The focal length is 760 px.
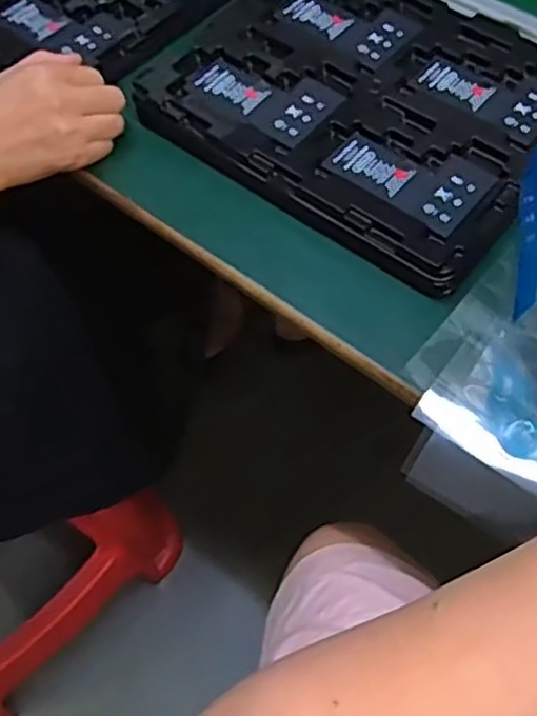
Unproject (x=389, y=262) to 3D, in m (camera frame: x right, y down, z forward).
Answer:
(0.078, -0.062, 0.475)

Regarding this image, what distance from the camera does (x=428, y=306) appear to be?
0.474 m

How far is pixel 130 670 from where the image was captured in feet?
3.882

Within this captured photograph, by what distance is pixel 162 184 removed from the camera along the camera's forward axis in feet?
1.794

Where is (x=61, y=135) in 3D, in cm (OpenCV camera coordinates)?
(-13.5, -14.9, 51.9)

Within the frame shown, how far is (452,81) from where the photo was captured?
525mm

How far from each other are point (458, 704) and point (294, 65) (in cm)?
43.6

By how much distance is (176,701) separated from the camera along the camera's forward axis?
3.881 ft

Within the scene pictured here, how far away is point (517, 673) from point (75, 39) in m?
0.547

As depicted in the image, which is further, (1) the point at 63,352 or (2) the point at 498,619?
(1) the point at 63,352

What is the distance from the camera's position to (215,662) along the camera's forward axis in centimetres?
118.3

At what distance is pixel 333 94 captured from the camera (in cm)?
52.9

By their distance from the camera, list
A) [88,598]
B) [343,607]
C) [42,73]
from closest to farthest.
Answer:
1. [42,73]
2. [343,607]
3. [88,598]

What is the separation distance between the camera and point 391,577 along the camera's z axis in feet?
2.043

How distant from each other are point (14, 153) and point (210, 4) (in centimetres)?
21.7

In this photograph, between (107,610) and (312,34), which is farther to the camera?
(107,610)

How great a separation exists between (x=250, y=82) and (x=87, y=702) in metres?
0.960

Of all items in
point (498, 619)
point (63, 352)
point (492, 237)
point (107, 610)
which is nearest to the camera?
point (498, 619)

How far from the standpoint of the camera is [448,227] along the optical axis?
466 millimetres

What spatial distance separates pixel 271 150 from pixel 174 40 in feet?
0.485

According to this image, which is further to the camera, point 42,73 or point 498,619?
point 42,73

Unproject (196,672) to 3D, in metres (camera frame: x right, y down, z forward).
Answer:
(-0.100, 0.462, 1.185)

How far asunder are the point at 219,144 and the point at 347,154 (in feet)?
0.290
